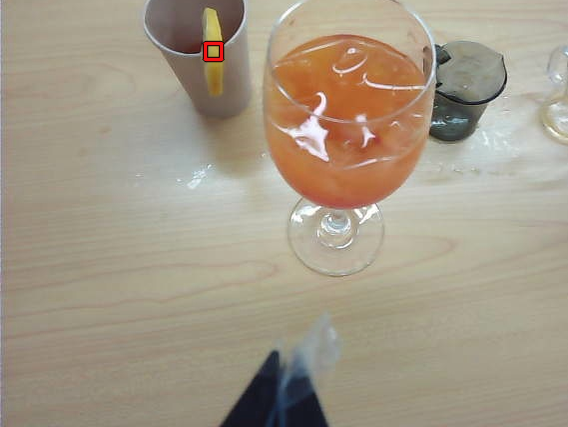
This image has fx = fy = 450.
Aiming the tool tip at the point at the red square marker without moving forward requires 6.3 cm to the left and 1.8 cm up.
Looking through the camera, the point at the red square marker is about 27.7 cm away.
